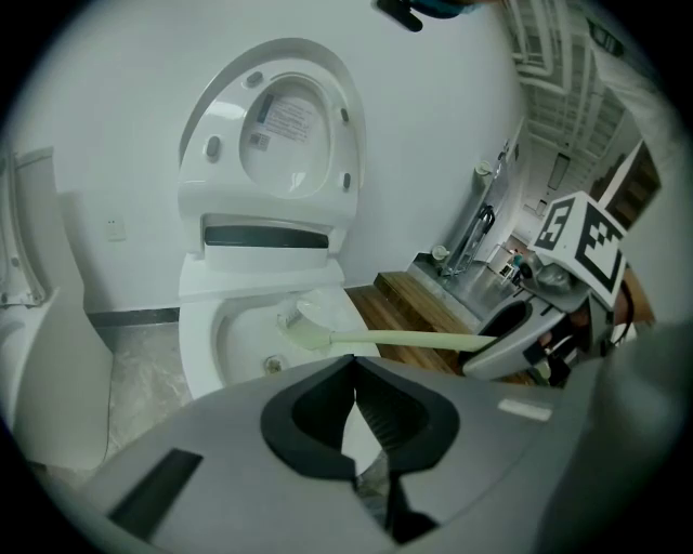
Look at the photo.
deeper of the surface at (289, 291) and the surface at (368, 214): The surface at (368, 214)
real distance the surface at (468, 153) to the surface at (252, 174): 131.4 centimetres
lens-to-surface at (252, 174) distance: 31.1 centimetres
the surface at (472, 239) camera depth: 114.3 centimetres
